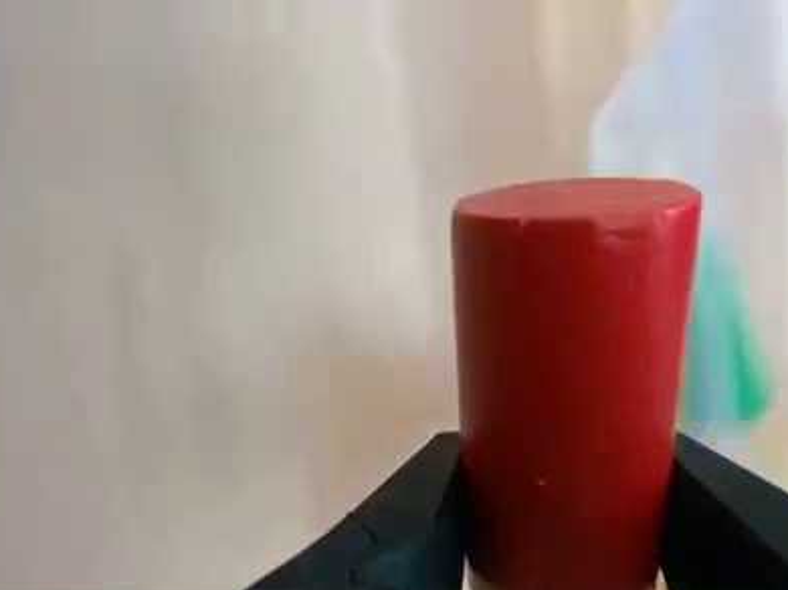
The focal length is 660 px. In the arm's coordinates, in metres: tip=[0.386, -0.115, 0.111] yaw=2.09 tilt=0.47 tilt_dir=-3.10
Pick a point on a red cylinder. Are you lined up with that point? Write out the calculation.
Red cylinder: pixel (574, 405)
Where the gripper would land: (555, 475)
Gap right in the picture ≈ -0.007 m (as if seen from straight overhead; perspective puts the point's pixel right of the landing spot)
Gap up in the picture ≈ 0.012 m
Picture right, in the arm's axes = (cos(yaw), sin(yaw)) = (cos(2.09), sin(2.09)) = (-0.496, 0.868)
Picture up, in the arm's axes = (-sin(yaw), cos(yaw)) = (-0.868, -0.496)
Move = gap right × picture right + gap up × picture up = -0.007 × (-0.496, 0.868) + 0.012 × (-0.868, -0.496) = (-0.007, -0.012) m
New position = tip + move = (0.386, -0.115) + (-0.007, -0.012) = (0.379, -0.127) m
Distance to move = √((-0.007)² + (-0.012)²) = 0.014 m
Lined up (within 0.02 m)? 0.014 < 0.02, so yes
